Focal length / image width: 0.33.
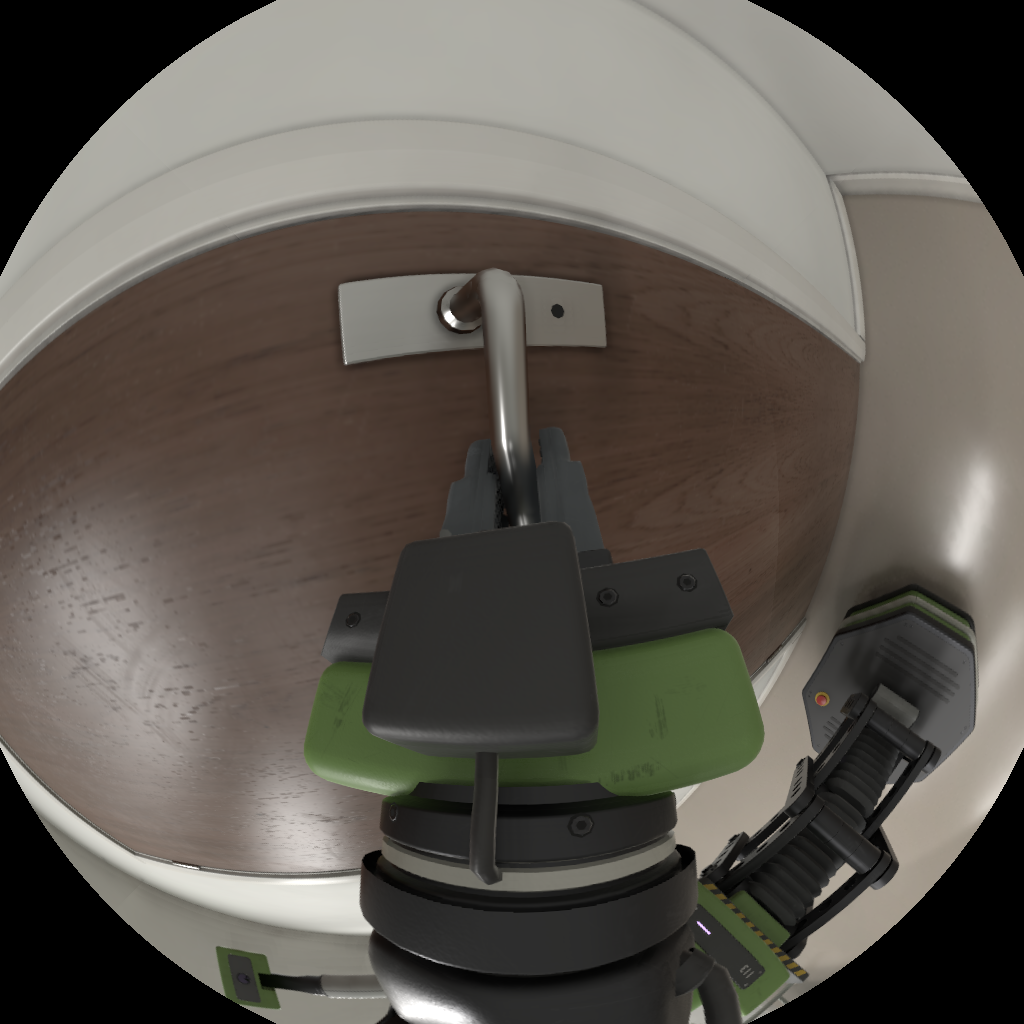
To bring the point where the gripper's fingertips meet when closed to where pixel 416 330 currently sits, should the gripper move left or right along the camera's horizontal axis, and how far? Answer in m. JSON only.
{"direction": "left", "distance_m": 0.050}

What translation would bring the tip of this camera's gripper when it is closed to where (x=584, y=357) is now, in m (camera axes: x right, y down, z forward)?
(0.040, -0.068, 0.031)

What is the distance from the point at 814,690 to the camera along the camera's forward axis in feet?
1.829

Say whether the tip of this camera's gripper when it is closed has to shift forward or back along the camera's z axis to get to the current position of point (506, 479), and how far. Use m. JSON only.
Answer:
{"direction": "back", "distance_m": 0.030}

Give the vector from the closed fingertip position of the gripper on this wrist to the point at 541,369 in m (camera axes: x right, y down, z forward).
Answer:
(0.013, -0.056, 0.023)

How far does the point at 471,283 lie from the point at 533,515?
0.311 ft

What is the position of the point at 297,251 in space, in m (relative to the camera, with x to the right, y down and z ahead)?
(-0.103, -0.126, 0.106)

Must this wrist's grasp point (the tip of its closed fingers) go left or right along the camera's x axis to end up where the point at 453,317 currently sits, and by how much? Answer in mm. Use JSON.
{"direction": "left", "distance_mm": 31}

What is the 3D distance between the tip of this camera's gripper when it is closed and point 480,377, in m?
0.051

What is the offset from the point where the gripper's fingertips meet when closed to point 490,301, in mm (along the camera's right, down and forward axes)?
(-11, -47, -56)

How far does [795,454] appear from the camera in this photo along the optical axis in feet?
1.185

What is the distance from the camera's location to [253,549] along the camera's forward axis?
0.475 ft

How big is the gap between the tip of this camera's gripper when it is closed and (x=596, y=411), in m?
0.078

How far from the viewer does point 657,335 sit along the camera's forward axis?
0.203m

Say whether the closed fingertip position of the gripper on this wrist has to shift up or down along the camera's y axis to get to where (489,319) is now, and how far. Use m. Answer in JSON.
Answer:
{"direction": "up", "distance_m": 0.041}

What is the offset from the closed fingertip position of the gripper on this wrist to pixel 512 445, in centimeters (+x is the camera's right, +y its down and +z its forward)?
(-0.4, 0.1, -3.9)

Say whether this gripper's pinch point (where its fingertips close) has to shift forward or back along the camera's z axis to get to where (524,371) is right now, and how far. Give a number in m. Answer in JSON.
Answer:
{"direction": "back", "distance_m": 0.045}

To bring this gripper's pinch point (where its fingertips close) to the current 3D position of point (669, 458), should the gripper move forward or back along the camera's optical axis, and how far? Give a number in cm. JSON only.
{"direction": "forward", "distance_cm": 8.8}
